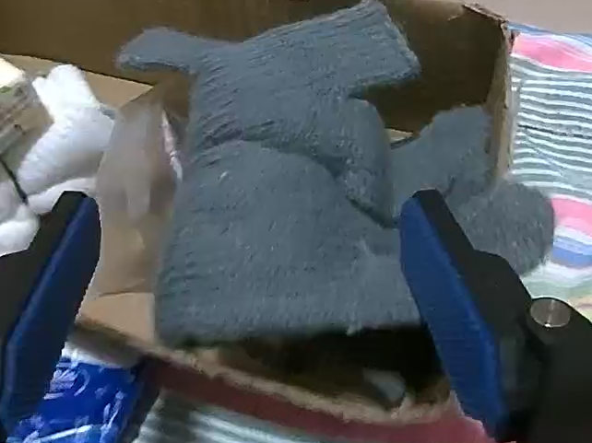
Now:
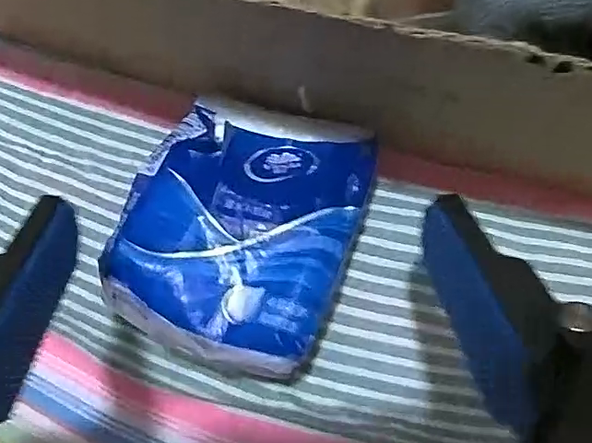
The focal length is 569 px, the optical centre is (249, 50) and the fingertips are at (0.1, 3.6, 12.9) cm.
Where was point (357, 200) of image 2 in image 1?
[115, 420]
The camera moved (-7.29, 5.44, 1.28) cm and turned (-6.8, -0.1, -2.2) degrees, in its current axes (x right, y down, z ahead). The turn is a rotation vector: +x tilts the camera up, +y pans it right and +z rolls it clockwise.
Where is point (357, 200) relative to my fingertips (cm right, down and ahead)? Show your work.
In image 1: (115, 420)
Lens distortion: too large to triangulate
Depth ≈ 14.3 cm
Right of the camera ≈ 2.8 cm
Down from the camera ≈ 3.9 cm
From the fingertips = (right, down, depth) - fingertips = (2.8, 3.9, 14.3) - (0.1, 3.6, 12.9) = (2.7, 0.3, 1.4) cm
Between the fingers? maybe
